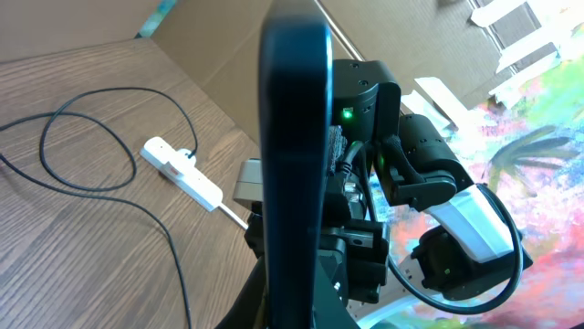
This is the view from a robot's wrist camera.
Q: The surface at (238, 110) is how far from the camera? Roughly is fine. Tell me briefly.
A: The depth is 997 mm.
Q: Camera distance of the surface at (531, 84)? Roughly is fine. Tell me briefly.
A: 855 mm or so.
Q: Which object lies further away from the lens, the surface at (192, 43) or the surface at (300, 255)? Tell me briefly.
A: The surface at (192, 43) is farther.
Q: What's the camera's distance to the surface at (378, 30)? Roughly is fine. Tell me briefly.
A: Roughly 837 mm from the viewpoint.
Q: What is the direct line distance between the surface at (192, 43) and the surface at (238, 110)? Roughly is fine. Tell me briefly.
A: Around 245 mm.
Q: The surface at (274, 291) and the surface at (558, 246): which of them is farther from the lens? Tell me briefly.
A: That would be the surface at (558, 246).
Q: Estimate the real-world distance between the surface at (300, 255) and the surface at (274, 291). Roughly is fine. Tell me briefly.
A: Roughly 12 mm in a straight line.
